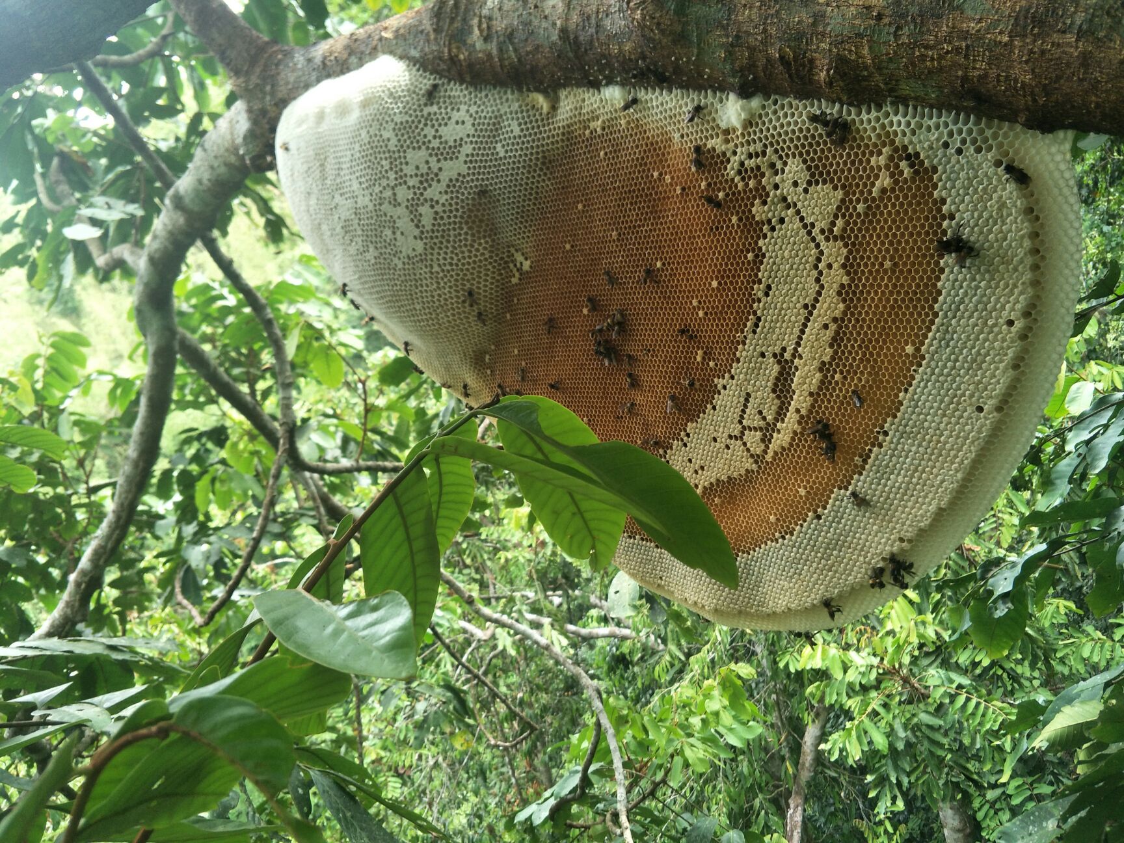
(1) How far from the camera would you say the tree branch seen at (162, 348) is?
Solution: Estimated at 89.6 cm.
